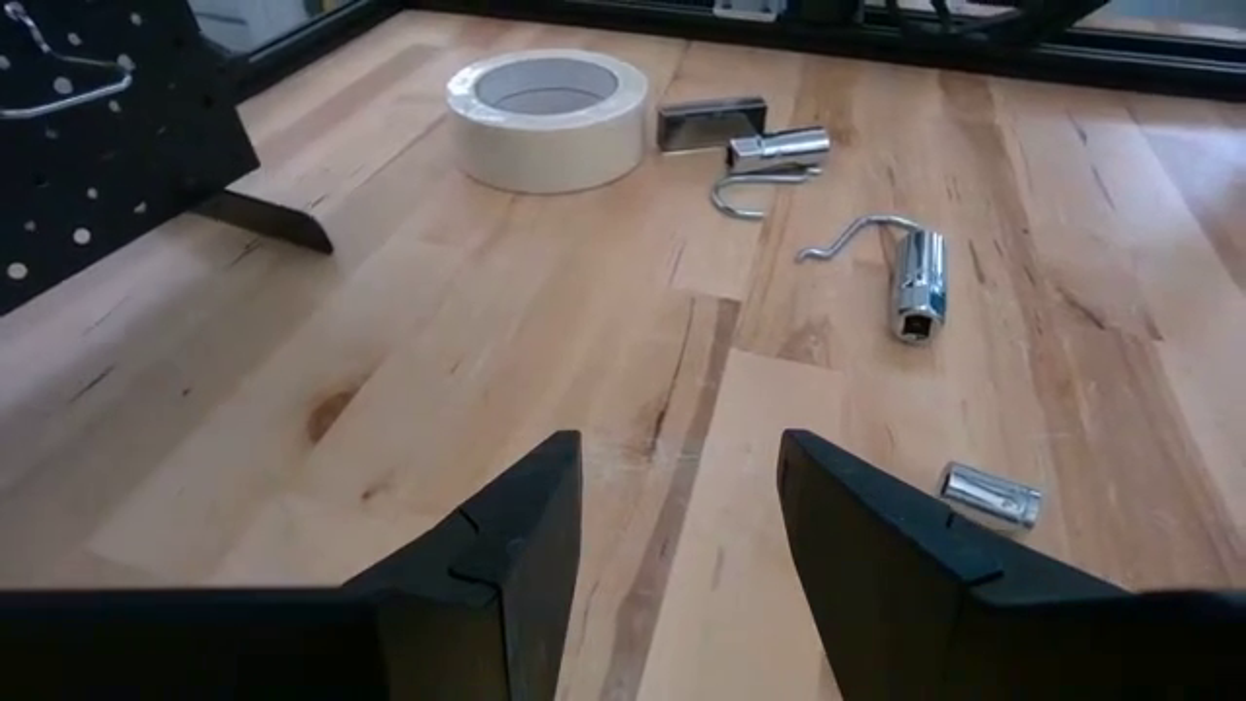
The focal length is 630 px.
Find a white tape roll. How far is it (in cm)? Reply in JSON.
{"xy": [581, 145], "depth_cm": 32.7}
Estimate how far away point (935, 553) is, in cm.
6.5
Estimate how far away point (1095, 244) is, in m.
0.32
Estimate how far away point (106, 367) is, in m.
0.25
